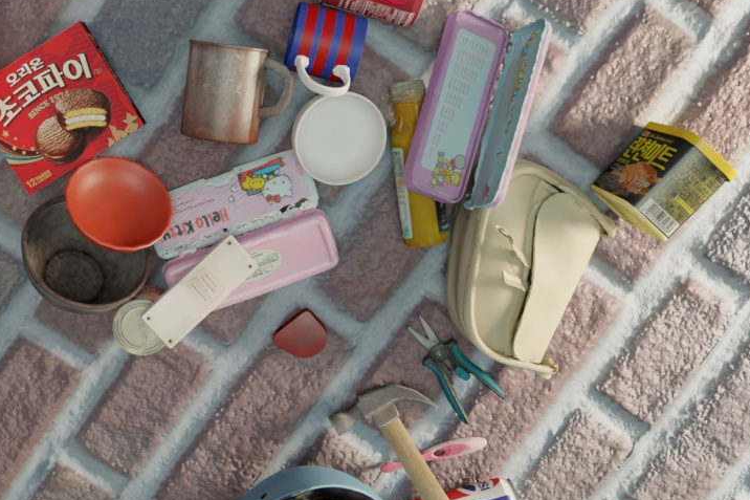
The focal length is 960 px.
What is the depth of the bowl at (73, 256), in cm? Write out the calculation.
Opposite edges: (25, 221), (141, 290)
Physical size: about 15.2 cm
Apparent size = sqrt((141 - 25)^2 + (290 - 221)^2) = 135 px
Distance = focal length * physical size / apparent size = 960 * 15.2 / 135 = 108.1 cm
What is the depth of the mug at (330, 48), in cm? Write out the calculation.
Opposite edges: (289, 35), (362, 55)
Physical size: about 8.2 cm
Apparent size = sqrt((362 - 289)^2 + (55 - 35)^2) = 76 px
Distance = focal length * physical size / apparent size = 960 * 8.2 / 76 = 103.6 cm
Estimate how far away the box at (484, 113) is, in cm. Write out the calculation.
Opposite edges: (495, 23), (444, 203)
Physical size: about 20.1 cm
Apparent size = sqrt((495 - 444)^2 + (203 - 23)^2) = 187 px
Distance = focal length * physical size / apparent size = 960 * 20.1 / 187 = 103.2 cm
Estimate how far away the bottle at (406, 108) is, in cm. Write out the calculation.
Opposite edges: (399, 81), (429, 247)
Physical size: about 19.1 cm
Apparent size = sqrt((429 - 399)^2 + (247 - 81)^2) = 169 px
Distance = focal length * physical size / apparent size = 960 * 19.1 / 169 = 108.5 cm
